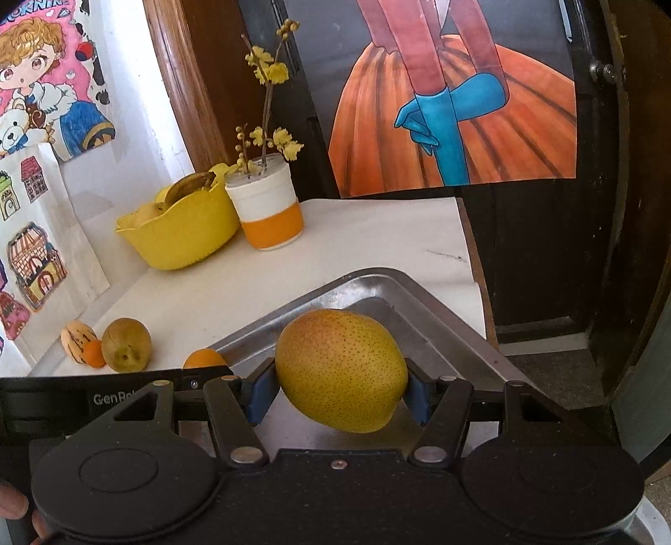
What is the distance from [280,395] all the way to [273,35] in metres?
0.688

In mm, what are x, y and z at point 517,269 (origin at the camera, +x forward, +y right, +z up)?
(748, 480, 54)

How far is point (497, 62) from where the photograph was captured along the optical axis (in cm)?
45.4

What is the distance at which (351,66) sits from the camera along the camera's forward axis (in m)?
0.524

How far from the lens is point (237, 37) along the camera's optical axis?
462 millimetres

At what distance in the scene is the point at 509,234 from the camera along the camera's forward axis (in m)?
0.694

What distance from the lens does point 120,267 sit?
0.409 meters

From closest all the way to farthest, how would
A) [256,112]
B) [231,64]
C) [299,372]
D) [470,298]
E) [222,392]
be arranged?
[222,392]
[299,372]
[470,298]
[231,64]
[256,112]

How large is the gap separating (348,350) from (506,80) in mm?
679

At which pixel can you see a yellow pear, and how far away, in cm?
(342, 369), 10.6 cm

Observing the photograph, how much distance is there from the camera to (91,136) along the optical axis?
33.1 cm

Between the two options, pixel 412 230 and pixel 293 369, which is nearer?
pixel 293 369

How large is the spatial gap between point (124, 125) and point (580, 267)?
1.122 meters

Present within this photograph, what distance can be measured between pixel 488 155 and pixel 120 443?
2.400 feet

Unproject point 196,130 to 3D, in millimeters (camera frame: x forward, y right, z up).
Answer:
(442, -242, 269)

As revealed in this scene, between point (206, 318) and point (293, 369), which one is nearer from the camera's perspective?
point (293, 369)

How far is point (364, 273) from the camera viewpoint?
250mm

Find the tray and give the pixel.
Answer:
[378, 281]

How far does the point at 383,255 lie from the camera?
0.315m
